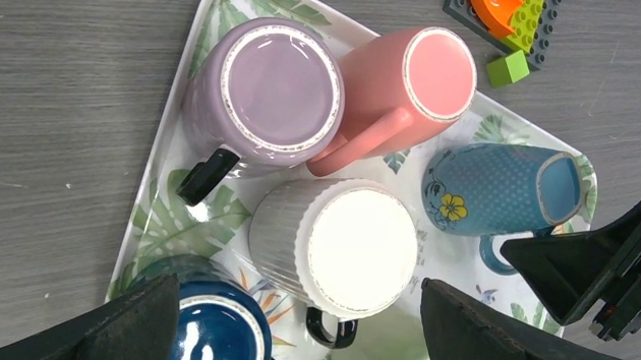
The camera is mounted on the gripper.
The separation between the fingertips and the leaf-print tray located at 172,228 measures 185 millimetres.
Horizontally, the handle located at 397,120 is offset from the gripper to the right.
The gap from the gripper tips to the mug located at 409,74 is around 165 millimetres.
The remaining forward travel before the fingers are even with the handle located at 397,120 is 139 millimetres.
